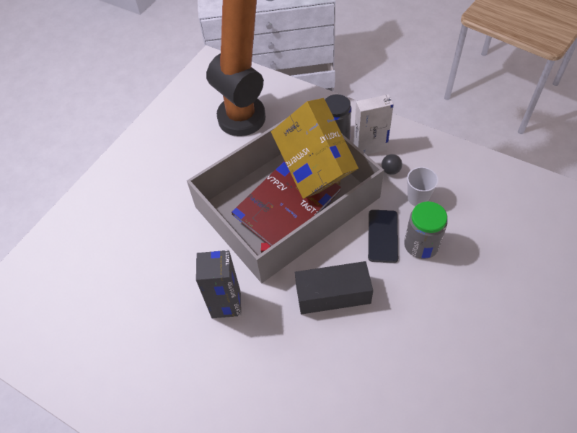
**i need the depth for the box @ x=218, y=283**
1.21 meters

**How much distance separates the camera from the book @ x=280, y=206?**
1.46 meters

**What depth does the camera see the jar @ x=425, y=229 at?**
1.30 meters

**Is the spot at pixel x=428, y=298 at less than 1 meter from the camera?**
No

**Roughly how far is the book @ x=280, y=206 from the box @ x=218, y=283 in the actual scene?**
0.33 meters

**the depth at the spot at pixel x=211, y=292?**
1.24 meters

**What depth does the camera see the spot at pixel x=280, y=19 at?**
2.38 meters

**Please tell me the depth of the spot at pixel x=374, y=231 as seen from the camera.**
1.46 meters

